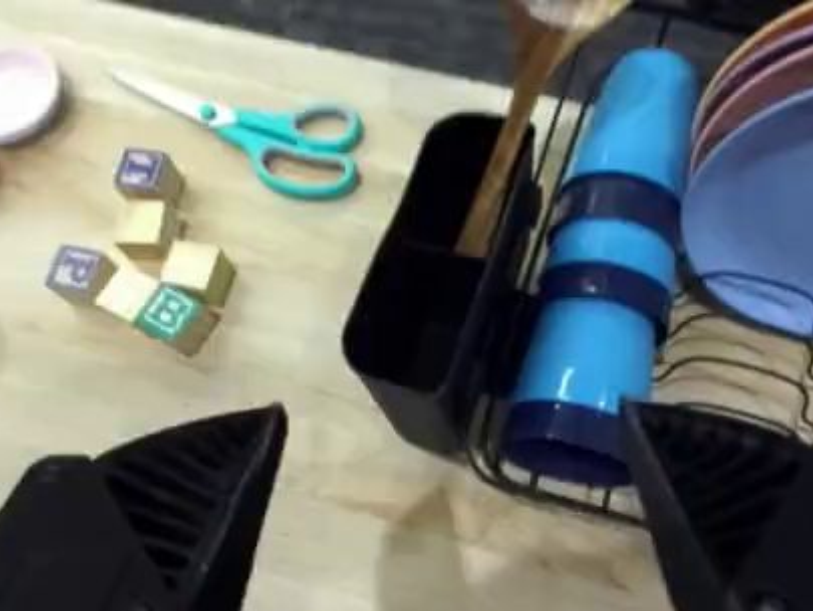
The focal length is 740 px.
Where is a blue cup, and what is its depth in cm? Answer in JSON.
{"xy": [609, 264], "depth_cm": 37.7}
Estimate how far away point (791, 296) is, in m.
0.430
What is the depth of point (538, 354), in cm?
37.2
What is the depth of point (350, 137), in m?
0.507
